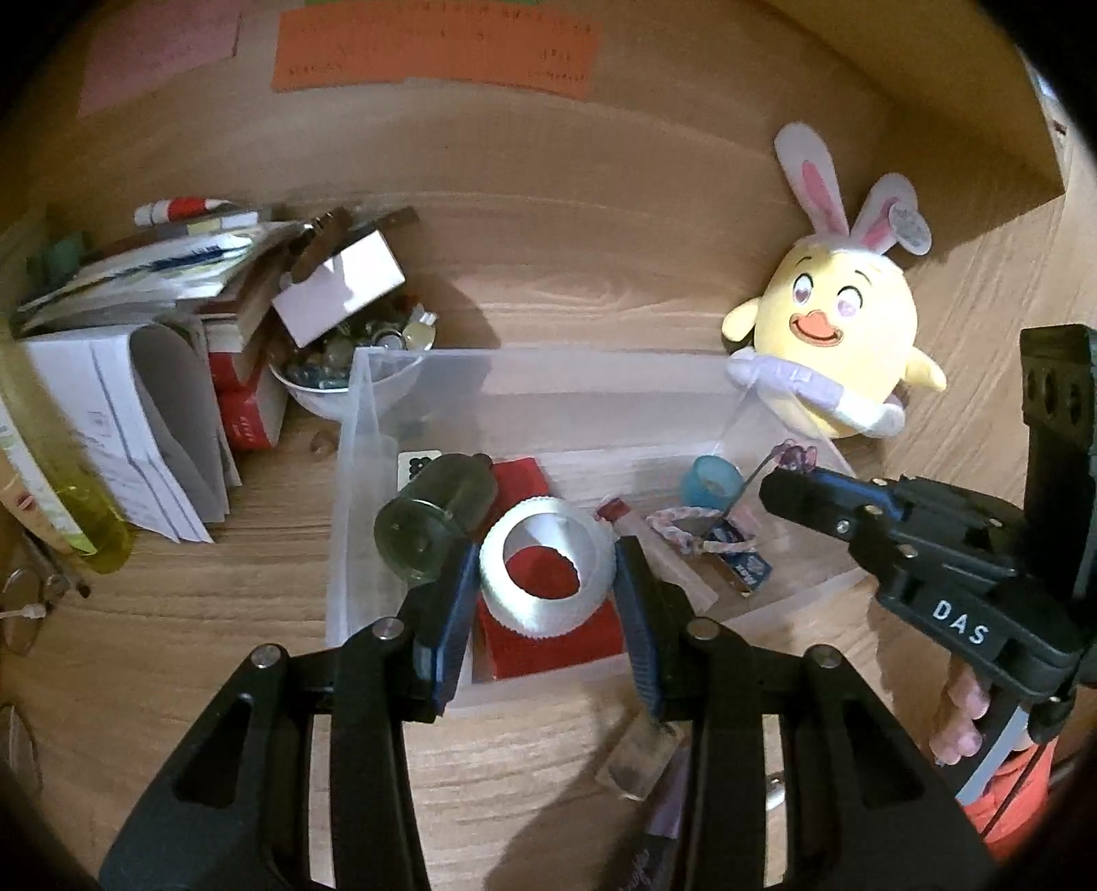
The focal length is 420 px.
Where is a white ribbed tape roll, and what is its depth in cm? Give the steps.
Position in the image: (554, 524)
Opposite edges: (485, 539), (604, 598)
Span in the image = √((604 - 485)² + (598 - 539)²) = 133 px
Physical span ≈ 3.8 cm
Distance = focal length · physical span / span in the image = 420 · 3.8 / 133 = 12.0 cm
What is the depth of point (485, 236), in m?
0.27
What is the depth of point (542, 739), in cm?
14.9
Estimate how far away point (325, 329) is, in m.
0.20
